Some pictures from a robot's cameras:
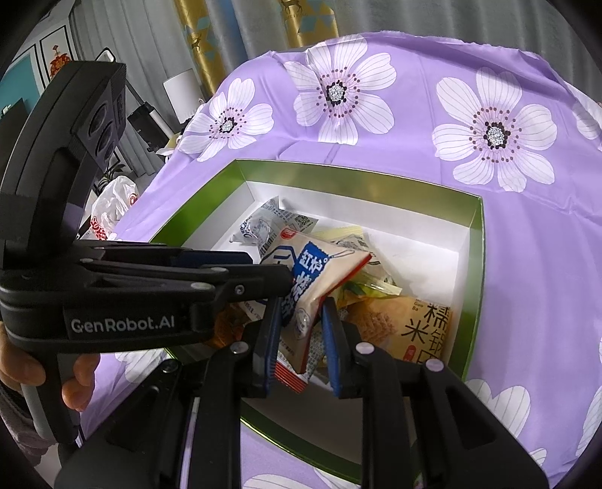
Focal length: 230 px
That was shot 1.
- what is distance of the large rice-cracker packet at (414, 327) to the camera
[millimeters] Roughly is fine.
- 130 millimetres
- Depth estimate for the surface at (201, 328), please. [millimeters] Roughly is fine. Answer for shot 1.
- 61 millimetres
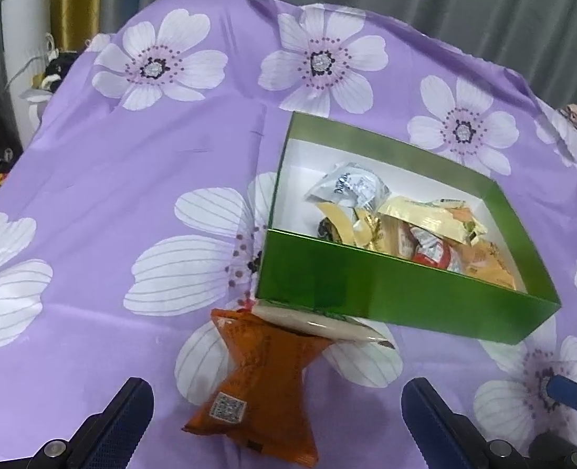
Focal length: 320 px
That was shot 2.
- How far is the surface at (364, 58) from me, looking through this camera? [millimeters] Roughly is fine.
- 504 millimetres
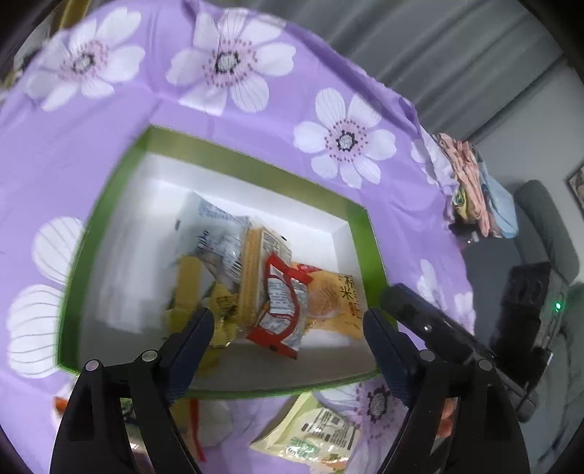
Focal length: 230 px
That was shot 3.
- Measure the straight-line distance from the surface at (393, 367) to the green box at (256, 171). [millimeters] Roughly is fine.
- 203 millimetres
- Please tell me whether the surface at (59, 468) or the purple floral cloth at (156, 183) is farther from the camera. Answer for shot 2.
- The purple floral cloth at (156, 183)
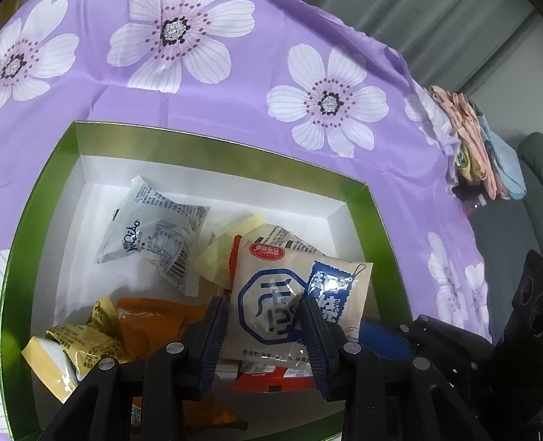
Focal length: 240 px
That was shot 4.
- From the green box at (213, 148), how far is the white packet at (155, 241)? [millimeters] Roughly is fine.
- 79 millimetres
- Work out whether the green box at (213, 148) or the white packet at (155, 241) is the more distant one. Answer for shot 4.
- The green box
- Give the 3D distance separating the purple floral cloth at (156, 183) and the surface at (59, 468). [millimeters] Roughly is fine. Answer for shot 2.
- 292 millimetres
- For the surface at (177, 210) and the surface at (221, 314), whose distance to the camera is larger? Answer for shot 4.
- The surface at (177, 210)
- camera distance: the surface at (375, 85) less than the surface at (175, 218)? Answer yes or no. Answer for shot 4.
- No
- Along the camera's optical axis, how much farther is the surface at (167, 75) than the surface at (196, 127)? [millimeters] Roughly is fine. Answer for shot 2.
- 93 millimetres
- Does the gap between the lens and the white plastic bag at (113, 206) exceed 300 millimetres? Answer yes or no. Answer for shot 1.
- Yes
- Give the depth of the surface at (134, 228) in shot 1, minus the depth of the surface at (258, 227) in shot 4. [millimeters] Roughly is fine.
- 161 millimetres
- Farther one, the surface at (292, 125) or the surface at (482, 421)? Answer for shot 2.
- The surface at (292, 125)
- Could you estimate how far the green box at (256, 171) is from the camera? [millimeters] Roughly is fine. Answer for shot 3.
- 215 millimetres
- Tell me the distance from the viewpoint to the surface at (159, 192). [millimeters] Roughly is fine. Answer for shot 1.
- 415 millimetres
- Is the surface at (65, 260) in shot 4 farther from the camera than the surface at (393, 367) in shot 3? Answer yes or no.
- Yes
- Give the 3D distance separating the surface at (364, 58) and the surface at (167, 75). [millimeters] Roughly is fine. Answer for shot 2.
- 340 millimetres
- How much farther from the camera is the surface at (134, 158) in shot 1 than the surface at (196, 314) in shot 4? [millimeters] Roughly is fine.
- 1513 millimetres
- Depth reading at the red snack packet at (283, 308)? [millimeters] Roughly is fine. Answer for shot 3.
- 171 millimetres
